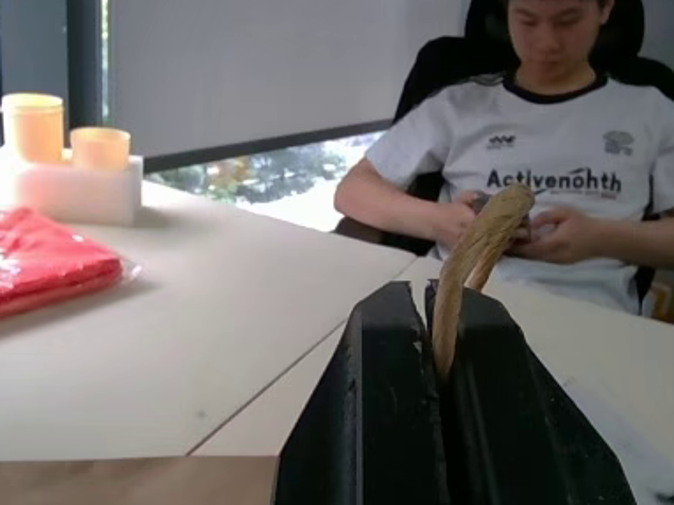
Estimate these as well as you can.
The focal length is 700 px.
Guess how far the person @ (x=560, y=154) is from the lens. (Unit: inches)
40.7 in

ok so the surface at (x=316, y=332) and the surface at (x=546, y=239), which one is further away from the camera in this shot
The surface at (x=546, y=239)

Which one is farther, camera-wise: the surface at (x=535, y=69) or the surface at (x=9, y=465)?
The surface at (x=535, y=69)

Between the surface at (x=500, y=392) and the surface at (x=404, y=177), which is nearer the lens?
The surface at (x=500, y=392)

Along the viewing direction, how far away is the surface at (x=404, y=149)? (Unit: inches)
46.6 in

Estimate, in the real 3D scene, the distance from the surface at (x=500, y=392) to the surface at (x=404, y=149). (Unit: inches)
44.7 in

